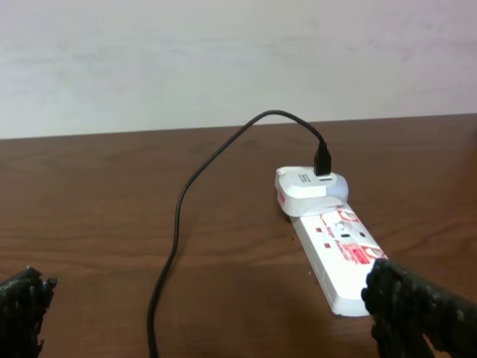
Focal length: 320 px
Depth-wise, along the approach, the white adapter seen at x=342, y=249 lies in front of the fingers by 16.9 cm.
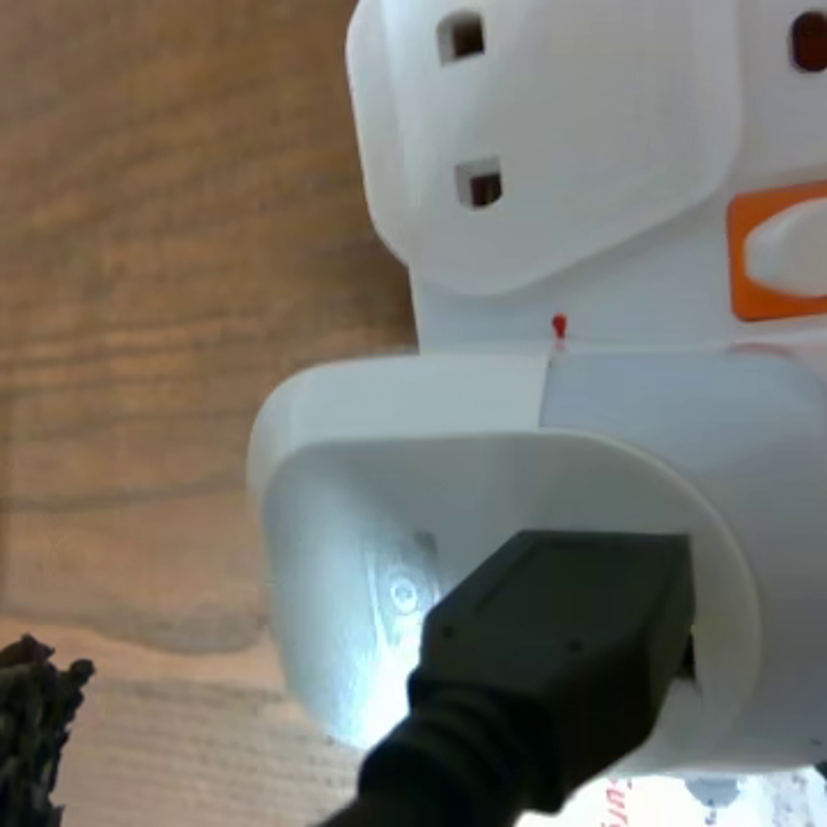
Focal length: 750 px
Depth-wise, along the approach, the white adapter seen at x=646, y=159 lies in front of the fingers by 2.1 cm.
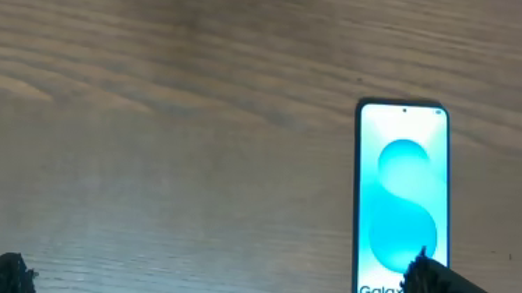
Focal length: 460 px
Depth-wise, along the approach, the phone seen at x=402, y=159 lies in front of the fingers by 23.1 cm.
